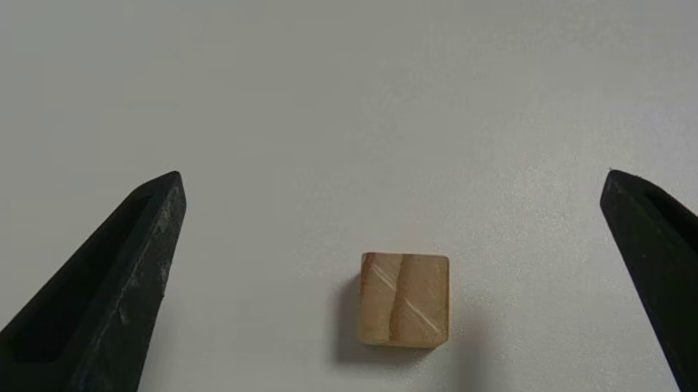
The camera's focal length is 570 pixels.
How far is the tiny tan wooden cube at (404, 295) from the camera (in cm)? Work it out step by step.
Real size: about 2.5 cm
Edge pixels: (402, 346), (406, 254)
Apparent size = sqrt((406 - 402)^2 + (346 - 254)^2) = 92 px
Distance from the camera = focal length * real size / apparent size = 570 * 2.5 / 92 = 15.5 cm
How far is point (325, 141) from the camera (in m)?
0.202
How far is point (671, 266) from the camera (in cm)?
9.7
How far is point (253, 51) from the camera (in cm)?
21.5
